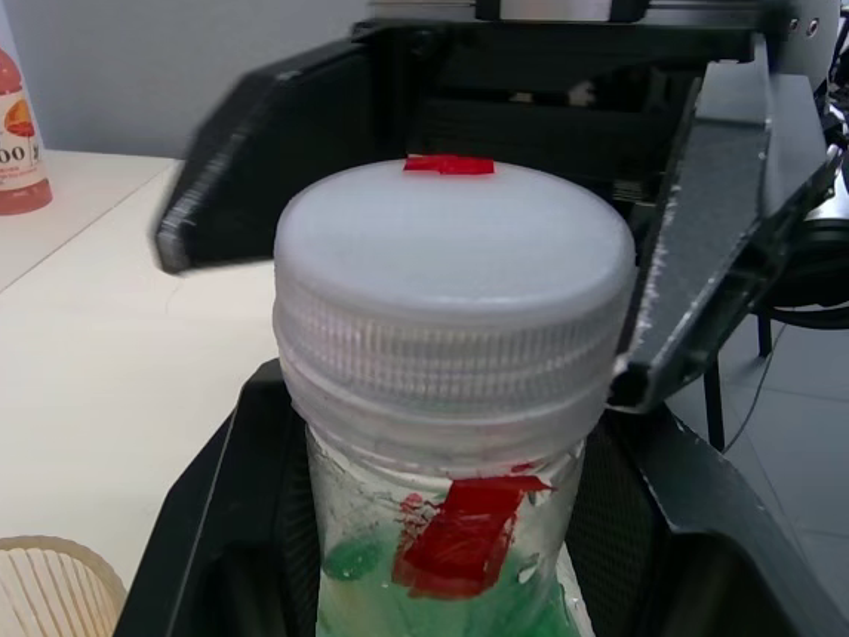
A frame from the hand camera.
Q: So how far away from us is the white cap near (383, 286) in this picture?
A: 52 mm
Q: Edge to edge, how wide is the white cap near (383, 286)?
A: 35 mm
